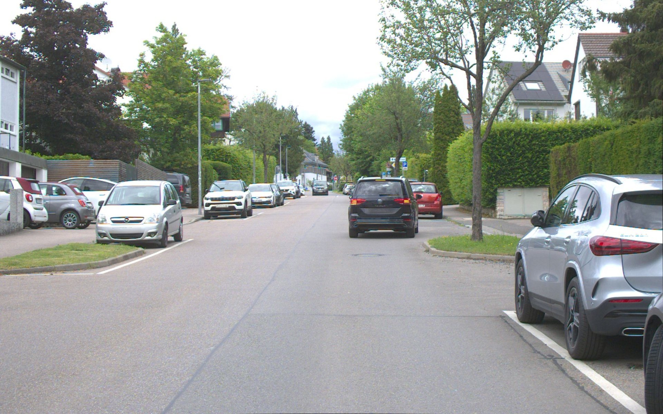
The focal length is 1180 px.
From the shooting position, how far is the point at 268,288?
54.9 feet

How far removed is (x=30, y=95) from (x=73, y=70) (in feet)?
21.8

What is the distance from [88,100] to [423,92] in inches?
981

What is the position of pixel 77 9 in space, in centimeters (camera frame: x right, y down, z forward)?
(-1364, -1043, 6420)

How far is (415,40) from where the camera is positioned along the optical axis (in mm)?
25854

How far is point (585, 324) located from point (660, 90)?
65.4ft

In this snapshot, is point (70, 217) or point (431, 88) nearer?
point (70, 217)

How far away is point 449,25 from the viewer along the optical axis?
24763 mm

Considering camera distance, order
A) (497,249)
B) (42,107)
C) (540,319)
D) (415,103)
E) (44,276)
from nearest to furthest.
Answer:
(540,319) < (44,276) < (497,249) < (42,107) < (415,103)

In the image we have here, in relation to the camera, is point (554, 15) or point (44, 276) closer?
point (44, 276)

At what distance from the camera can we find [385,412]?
804 centimetres

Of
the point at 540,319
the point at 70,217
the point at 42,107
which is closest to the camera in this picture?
the point at 540,319

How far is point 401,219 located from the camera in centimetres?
3064

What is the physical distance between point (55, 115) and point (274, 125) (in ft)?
61.2

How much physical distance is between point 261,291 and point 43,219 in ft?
66.2

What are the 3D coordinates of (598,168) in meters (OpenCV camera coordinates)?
(5.97, -0.75, 26.24)

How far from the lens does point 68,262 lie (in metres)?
21.4

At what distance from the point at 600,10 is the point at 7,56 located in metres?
37.4

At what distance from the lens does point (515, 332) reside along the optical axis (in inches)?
482

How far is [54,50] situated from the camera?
63628mm

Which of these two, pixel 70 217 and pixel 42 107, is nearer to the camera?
pixel 70 217

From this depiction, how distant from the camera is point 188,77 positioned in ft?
226

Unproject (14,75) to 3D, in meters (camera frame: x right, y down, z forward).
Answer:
(-14.83, -5.96, 55.77)
